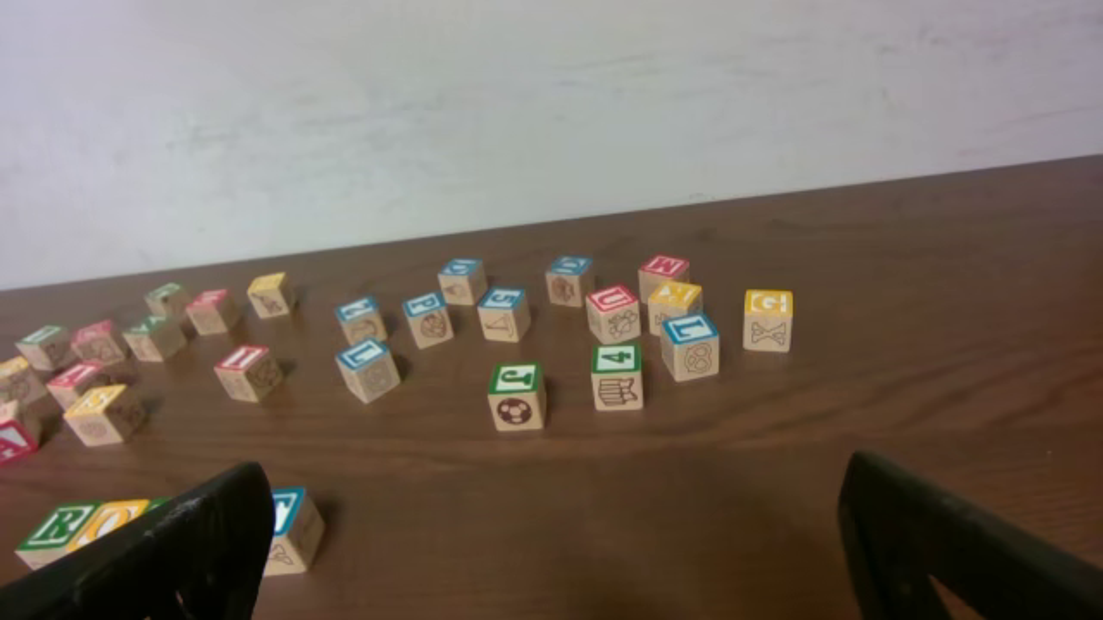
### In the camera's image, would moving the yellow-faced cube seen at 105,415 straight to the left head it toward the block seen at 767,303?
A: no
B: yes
A

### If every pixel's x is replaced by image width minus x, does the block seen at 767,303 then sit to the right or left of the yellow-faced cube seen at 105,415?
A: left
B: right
A

